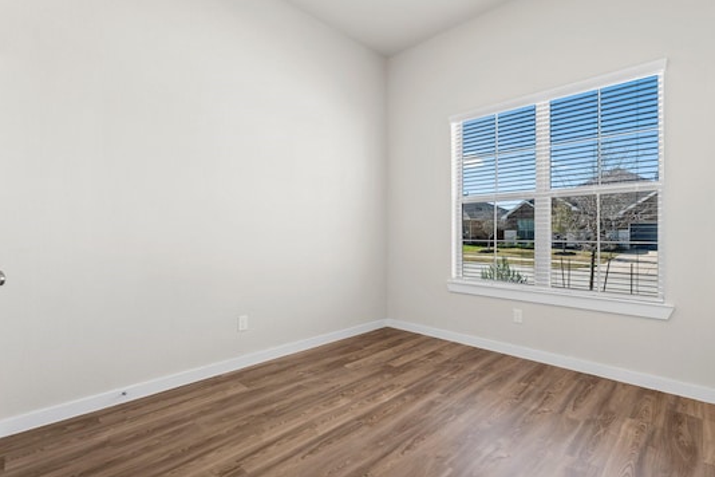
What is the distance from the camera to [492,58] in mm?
3440

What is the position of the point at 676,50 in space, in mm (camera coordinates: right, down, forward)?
(2172, -1278, 2414)

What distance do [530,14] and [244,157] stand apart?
273 cm

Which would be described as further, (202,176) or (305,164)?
(305,164)

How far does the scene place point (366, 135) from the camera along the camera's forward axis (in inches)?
166

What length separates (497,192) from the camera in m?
3.56

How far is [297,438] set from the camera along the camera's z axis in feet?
6.94

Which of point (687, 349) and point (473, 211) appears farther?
point (473, 211)

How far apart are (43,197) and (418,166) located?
312 centimetres

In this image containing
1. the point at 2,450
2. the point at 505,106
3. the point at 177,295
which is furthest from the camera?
the point at 505,106

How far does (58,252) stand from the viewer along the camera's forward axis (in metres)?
2.37

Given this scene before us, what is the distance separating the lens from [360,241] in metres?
4.17

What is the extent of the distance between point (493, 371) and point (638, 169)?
6.14 feet

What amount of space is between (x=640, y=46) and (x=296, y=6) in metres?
2.86

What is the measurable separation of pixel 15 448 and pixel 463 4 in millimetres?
4370

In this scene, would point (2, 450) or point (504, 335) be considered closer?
point (2, 450)

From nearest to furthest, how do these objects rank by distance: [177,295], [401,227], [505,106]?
[177,295] → [505,106] → [401,227]

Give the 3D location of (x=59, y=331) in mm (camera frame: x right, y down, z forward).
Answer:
(-1743, 544, 2394)

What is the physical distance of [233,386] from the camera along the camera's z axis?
2.82 meters

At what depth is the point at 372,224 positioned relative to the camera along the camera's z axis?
14.1 feet

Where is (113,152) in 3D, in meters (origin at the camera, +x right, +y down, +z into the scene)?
(-1.55, -0.56, 2.54)

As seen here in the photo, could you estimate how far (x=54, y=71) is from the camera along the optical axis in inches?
91.4

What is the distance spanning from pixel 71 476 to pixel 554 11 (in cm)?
432
